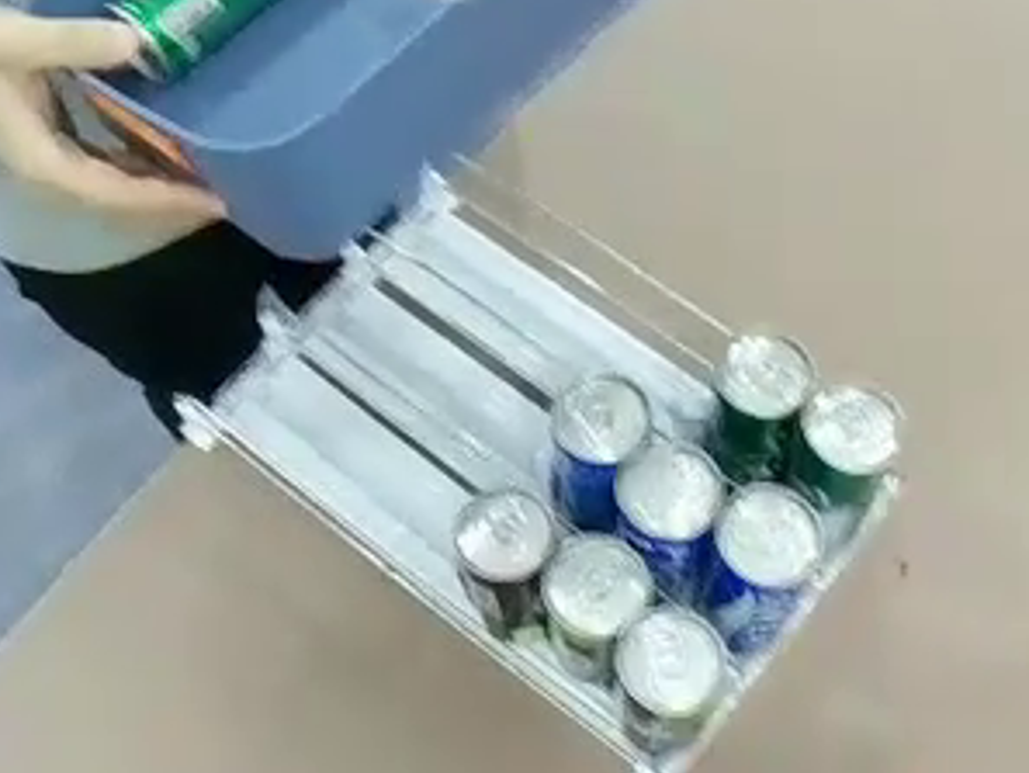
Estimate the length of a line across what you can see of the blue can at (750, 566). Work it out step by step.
Physical size ~ 4.9 cm
Endpoints: (713, 550), (805, 591)
Size in pixels = sqrt((805 - 713)**2 + (591 - 550)**2) = 101 px
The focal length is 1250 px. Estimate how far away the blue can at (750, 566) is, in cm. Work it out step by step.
Distance from the camera = focal length * physical size / size in pixels = 1250 * 4.9 / 101 = 60.6 cm
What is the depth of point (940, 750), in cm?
69.4
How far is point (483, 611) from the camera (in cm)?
67.7
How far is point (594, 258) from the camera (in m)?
0.821
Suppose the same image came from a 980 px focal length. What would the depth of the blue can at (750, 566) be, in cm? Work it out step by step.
Distance from the camera = focal length * physical size / size in pixels = 980 * 4.9 / 101 = 47.5 cm
